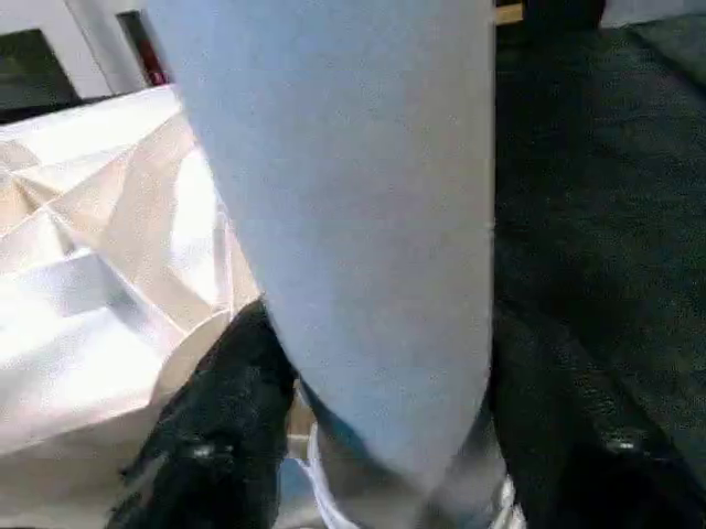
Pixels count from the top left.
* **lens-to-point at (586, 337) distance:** 236 millimeters
